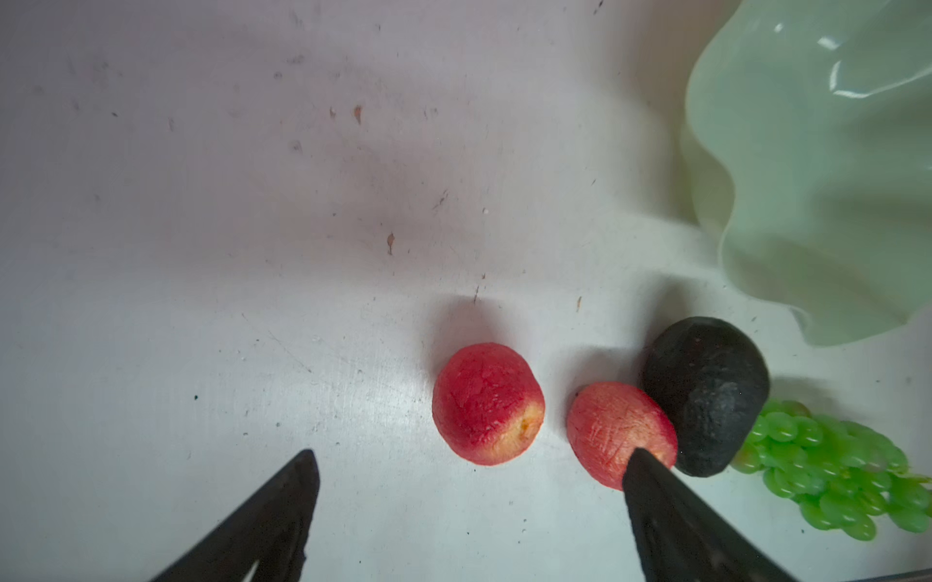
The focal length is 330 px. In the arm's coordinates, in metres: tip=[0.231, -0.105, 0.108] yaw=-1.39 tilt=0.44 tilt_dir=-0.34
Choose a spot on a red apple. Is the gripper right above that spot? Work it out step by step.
Red apple: at (487, 389)
Where the gripper would land: (430, 383)
Error right in the image ~ 0.023 m
Error up in the image ~ 0.002 m
Image right, in the arm's axes = (cos(yaw), sin(yaw)) = (cos(-1.39), sin(-1.39)) = (0.180, -0.984)
Image up, in the arm's axes = (-sin(yaw), cos(yaw)) = (0.984, 0.180)
Move = error right * image right + error up * image up = 0.023 * (0.180, -0.984) + 0.002 * (0.984, 0.180) = (0.006, -0.022) m
Target = tip + move = (0.231, -0.105) + (0.006, -0.022) = (0.237, -0.127) m
Distance to move = sqrt(0.006**2 + (-0.022)**2) = 0.023 m
Lined up (within 0.02 m)? 0.023 >= 0.02, so no
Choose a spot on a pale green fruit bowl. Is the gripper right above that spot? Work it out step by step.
Pale green fruit bowl: at (807, 132)
Where the gripper would land: (430, 383)
Error right in the image ~ 0.266 m
Error up in the image ~ 0.139 m
Image right, in the arm's axes = (cos(yaw), sin(yaw)) = (cos(-1.39), sin(-1.39)) = (0.180, -0.984)
Image up, in the arm's axes = (-sin(yaw), cos(yaw)) = (0.984, 0.180)
Move = error right * image right + error up * image up = 0.266 * (0.180, -0.984) + 0.139 * (0.984, 0.180) = (0.185, -0.237) m
Target = tip + move = (0.231, -0.105) + (0.185, -0.237) = (0.416, -0.342) m
Distance to move = sqrt(0.185**2 + (-0.237)**2) = 0.301 m
Lined up (within 0.02 m)? 0.301 >= 0.02, so no
